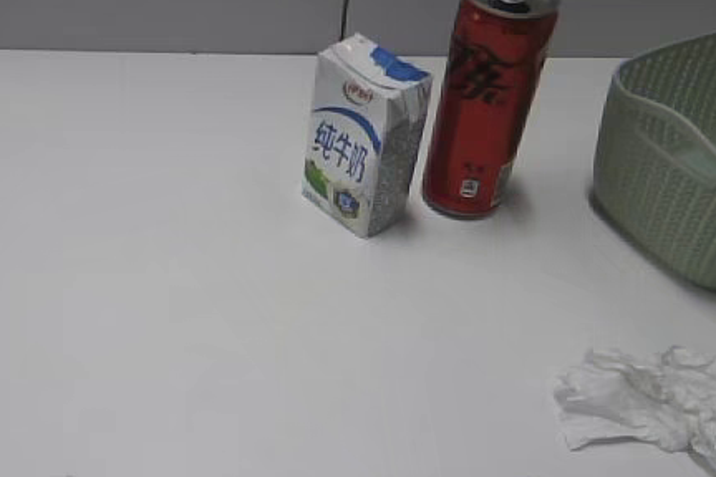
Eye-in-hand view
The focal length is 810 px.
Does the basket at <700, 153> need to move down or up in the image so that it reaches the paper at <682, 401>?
down
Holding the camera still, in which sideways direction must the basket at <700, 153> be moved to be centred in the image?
left
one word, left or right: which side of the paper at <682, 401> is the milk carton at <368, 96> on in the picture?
left
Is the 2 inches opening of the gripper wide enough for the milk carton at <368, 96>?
No.
